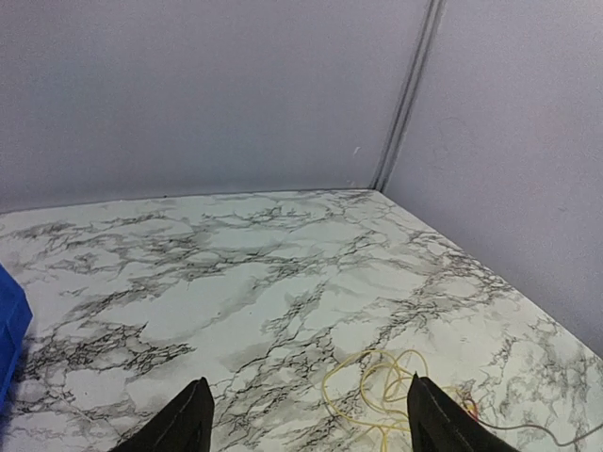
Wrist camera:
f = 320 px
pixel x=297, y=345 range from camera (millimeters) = 309
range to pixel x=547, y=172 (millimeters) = 492
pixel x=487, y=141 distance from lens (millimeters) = 591
